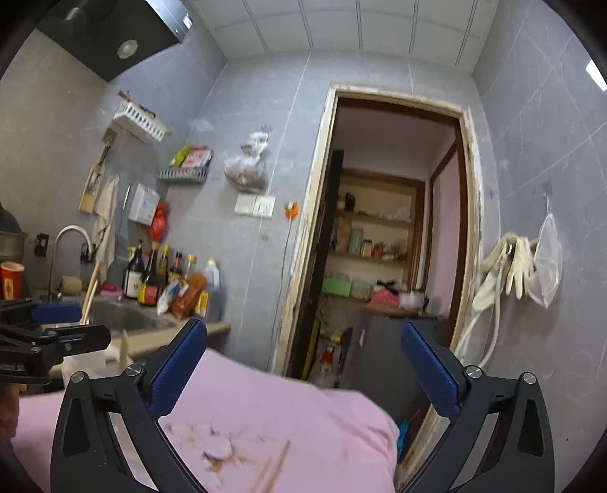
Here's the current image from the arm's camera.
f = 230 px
What's the depth to the open doorway near x=383, y=247 (millimeters)? A rough figure will do.
Roughly 2136 millimetres

What's the depth to the cloth near x=285, y=413 (millimeters)? A rough figure will do.
Roughly 361 millimetres

What's the depth to the point at x=207, y=192 (millimeters)? A rough figure will do.
Roughly 1013 millimetres

